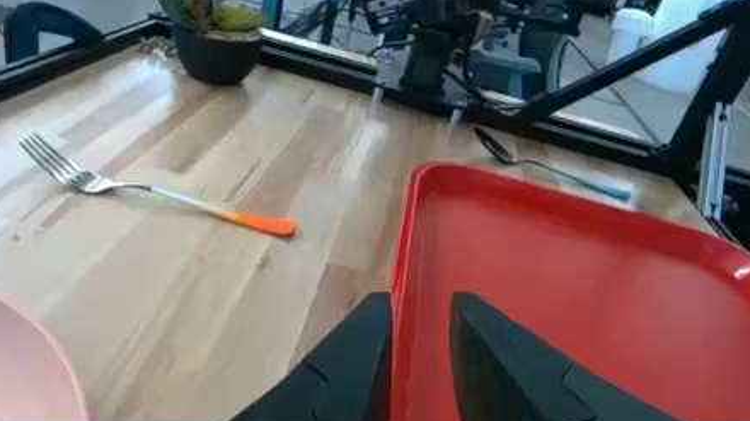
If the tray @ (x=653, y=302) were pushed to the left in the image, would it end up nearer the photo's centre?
yes
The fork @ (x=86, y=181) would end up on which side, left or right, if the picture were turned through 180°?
right
